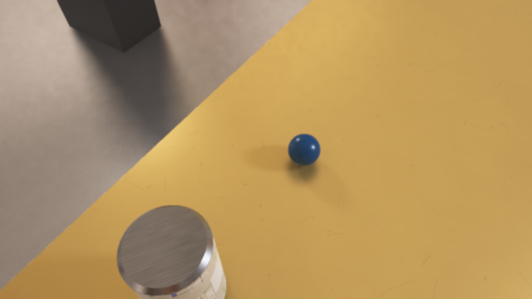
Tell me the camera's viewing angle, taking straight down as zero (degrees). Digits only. 38
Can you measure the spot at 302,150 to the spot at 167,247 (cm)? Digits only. 20.5
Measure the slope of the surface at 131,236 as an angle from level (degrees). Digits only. 1
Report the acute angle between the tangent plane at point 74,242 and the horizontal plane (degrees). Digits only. 0
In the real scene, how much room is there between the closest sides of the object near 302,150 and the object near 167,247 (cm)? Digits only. 14.6
